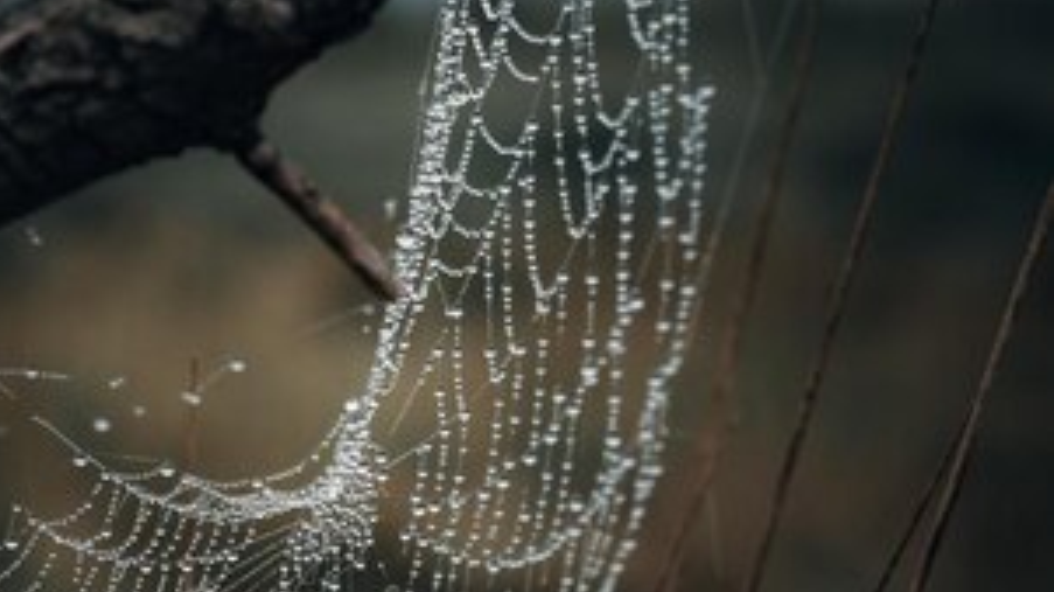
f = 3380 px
> What's the biggest dimension of the thin twig? Use m.
0.037
